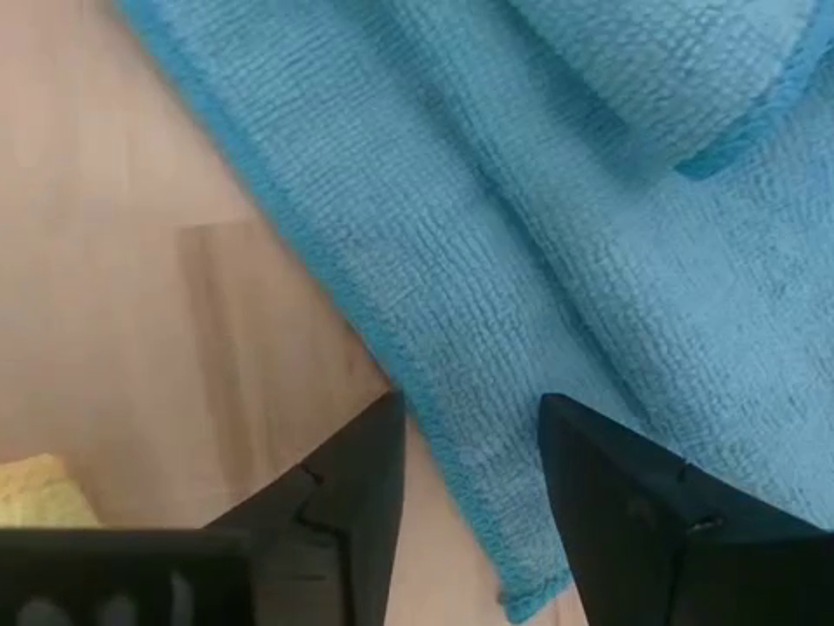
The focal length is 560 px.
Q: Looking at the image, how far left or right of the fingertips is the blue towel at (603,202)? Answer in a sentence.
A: The sideways correction needed to align the end effector with the blue towel at (603,202) is 2.4 cm right.
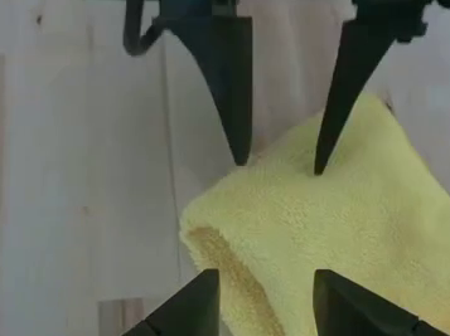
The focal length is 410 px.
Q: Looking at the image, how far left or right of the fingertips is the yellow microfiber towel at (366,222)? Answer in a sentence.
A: The sideways correction needed to align the end effector with the yellow microfiber towel at (366,222) is 6.2 cm right.
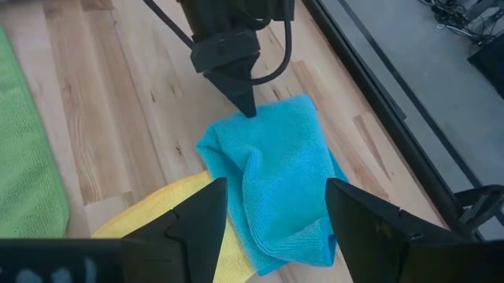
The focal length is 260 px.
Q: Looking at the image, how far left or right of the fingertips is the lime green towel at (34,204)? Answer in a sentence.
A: The sideways correction needed to align the end effector with the lime green towel at (34,204) is 21.4 cm left.
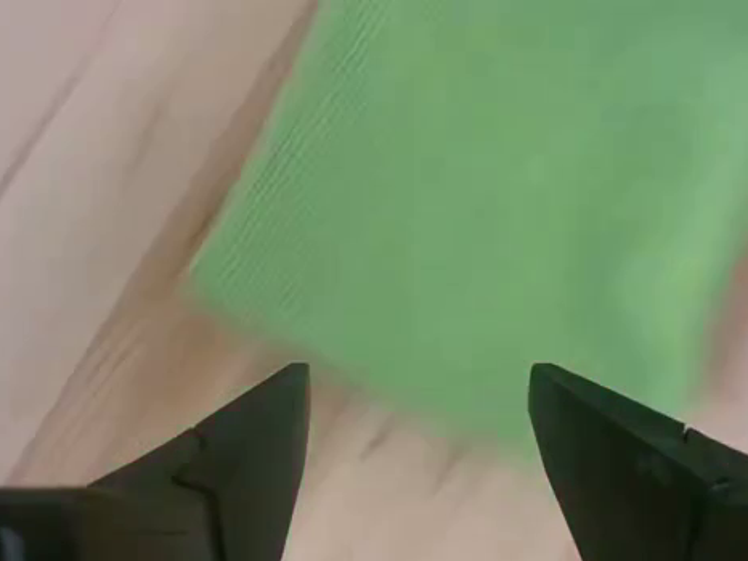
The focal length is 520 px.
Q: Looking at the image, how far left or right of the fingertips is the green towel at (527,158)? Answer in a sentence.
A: The sideways correction needed to align the end effector with the green towel at (527,158) is 4.3 cm right.
